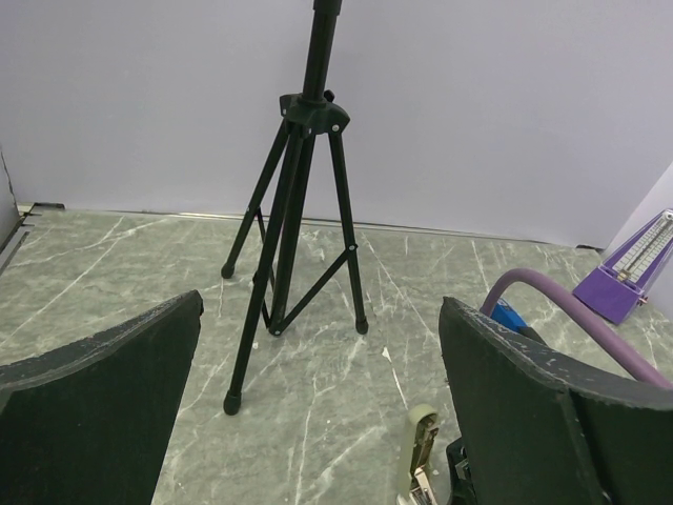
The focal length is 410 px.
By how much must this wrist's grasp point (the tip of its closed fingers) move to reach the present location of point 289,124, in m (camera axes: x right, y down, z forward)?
(-0.034, -0.132, 0.211)

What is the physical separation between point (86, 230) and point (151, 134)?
181 millimetres

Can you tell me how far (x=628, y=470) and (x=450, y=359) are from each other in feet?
0.252

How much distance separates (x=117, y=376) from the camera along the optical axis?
92 millimetres

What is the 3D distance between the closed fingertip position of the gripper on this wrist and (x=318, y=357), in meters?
0.404

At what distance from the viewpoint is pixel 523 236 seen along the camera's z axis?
909mm

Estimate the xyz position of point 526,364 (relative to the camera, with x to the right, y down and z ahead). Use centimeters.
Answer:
(4.0, 2.3, 8.5)

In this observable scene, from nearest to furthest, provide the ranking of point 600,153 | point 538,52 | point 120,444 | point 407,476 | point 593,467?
point 593,467 → point 120,444 → point 407,476 → point 538,52 → point 600,153

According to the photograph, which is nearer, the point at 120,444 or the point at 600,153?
the point at 120,444

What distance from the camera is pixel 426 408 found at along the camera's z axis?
1.217 ft

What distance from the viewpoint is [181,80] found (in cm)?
59.5

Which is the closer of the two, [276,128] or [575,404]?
[575,404]

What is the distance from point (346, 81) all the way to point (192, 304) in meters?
0.581

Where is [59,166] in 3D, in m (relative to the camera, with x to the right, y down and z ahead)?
(-0.436, -0.140, 0.644)

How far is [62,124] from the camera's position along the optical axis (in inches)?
23.87

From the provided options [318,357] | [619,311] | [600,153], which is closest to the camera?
[318,357]

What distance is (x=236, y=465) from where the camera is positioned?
1.341 feet

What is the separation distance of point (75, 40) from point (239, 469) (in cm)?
57.6

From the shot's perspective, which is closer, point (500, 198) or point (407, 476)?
point (407, 476)

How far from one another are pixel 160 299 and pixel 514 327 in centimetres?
50.0

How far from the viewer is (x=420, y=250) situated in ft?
2.566

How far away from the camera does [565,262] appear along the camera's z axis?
2.829 ft

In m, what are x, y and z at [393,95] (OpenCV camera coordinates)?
(0.095, -0.260, 0.667)

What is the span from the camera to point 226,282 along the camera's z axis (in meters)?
0.609

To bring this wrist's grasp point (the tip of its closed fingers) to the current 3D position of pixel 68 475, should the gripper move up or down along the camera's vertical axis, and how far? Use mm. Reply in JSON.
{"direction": "down", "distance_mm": 24}

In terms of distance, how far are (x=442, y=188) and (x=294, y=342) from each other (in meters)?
0.437

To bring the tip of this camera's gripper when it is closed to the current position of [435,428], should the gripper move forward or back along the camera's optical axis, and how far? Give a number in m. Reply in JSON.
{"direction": "forward", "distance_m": 0.222}
